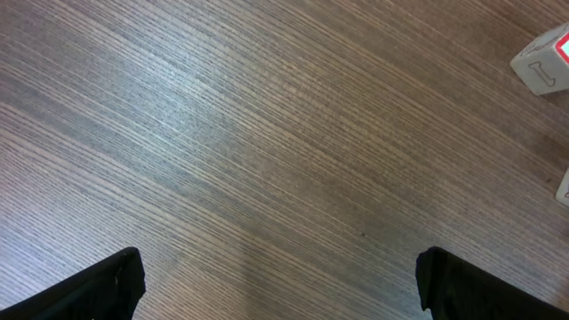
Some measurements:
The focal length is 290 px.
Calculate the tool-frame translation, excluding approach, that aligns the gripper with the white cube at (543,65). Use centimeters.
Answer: 15.8 centimetres right, 4.8 centimetres up
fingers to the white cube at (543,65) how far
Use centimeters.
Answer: 20.0 centimetres
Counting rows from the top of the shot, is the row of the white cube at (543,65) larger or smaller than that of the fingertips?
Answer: smaller
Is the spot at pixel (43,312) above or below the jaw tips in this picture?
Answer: below
